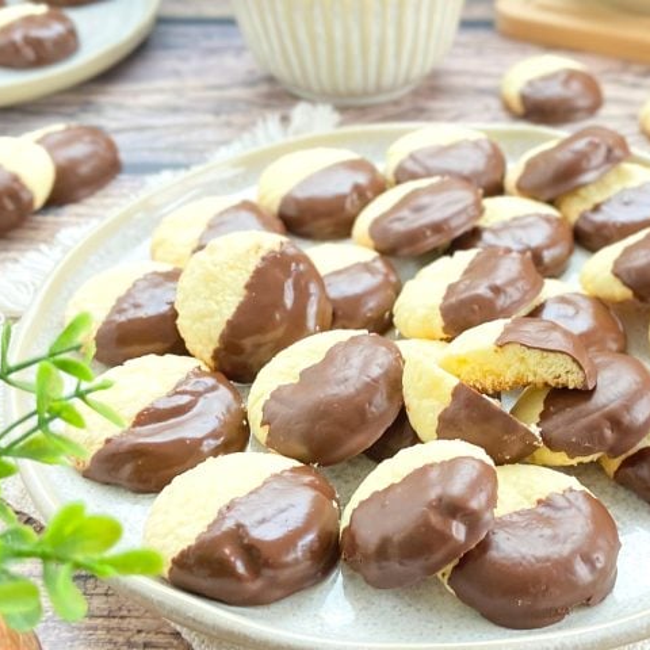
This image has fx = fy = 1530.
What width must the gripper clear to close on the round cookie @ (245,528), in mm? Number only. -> 50
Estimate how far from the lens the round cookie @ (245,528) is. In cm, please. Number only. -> 39.1
